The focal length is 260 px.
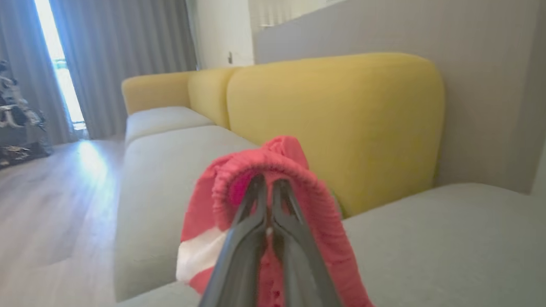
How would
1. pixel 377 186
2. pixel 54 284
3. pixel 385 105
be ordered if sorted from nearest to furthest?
1. pixel 385 105
2. pixel 377 186
3. pixel 54 284

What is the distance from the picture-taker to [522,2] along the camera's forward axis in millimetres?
554

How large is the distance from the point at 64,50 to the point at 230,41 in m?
2.140

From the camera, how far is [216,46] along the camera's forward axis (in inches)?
99.00

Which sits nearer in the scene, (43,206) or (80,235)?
(80,235)

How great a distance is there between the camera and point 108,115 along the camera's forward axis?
316.9 cm

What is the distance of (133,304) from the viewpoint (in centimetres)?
35.7

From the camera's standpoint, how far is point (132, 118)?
7.033ft

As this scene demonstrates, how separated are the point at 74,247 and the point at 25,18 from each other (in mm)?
3007

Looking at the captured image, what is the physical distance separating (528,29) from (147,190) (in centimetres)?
103.0

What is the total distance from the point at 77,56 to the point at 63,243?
270.5 centimetres

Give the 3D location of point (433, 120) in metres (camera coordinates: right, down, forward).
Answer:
(0.440, -0.092, 0.702)

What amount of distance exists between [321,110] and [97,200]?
4.868ft

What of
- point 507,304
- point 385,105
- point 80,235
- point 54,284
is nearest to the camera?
point 507,304

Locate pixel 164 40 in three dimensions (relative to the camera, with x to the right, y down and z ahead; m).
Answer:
(-1.401, -1.466, 3.276)

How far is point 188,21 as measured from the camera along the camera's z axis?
3.357m

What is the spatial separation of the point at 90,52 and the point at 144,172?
297.7 cm

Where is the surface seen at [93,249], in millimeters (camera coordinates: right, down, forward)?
(-779, 418, 1060)

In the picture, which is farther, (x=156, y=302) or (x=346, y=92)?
(x=346, y=92)

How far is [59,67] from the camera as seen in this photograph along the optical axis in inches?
112.06

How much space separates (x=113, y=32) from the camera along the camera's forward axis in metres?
3.011

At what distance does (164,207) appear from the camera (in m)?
0.623
